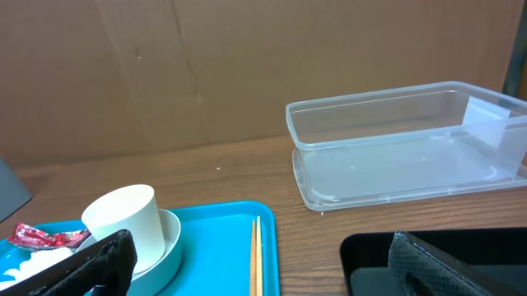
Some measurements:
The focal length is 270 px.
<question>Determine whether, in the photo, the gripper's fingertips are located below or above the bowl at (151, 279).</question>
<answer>above</answer>
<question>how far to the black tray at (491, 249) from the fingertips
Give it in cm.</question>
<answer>roughly 28.1cm</answer>
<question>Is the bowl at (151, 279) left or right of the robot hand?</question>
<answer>left</answer>
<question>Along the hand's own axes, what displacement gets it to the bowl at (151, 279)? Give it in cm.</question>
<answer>11.2cm to the left, 16.4cm down and 11.6cm forward</answer>
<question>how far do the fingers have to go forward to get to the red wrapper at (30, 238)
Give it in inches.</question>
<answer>roughly 8.2in</answer>
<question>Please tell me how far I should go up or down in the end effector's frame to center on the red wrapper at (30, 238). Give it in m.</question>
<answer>0.198m down</answer>
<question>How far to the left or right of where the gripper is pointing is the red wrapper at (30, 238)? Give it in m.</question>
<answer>0.322m to the left</answer>
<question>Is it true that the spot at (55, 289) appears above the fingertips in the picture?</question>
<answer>no</answer>
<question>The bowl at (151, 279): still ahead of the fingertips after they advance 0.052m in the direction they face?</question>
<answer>yes</answer>
